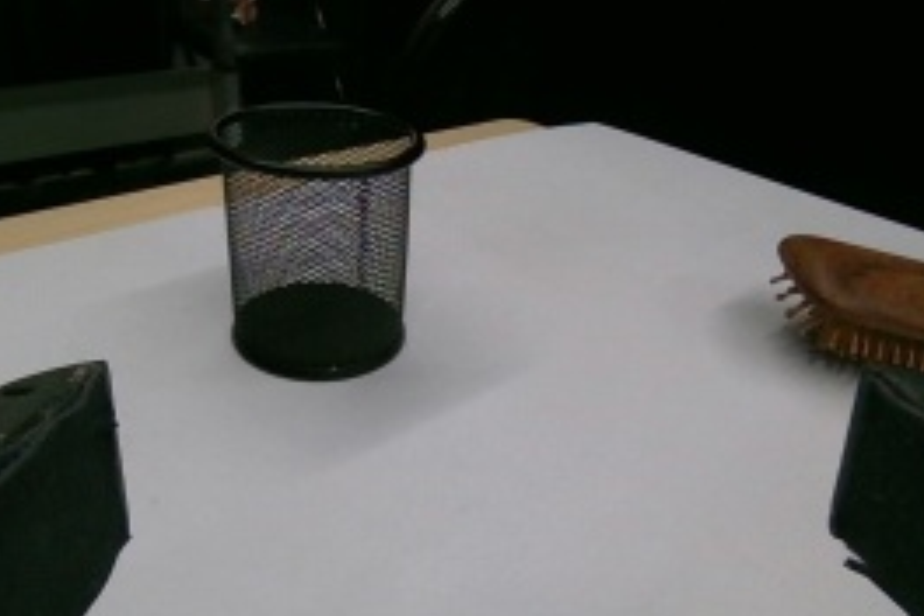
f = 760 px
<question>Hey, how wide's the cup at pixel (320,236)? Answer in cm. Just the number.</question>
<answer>7.5</answer>
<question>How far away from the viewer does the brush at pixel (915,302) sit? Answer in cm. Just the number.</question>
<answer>35.7</answer>
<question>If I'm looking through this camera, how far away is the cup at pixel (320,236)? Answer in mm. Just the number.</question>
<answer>302</answer>
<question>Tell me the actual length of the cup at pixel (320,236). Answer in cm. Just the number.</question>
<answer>12.8</answer>
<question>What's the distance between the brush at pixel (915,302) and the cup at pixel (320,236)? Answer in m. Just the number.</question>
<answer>0.279</answer>
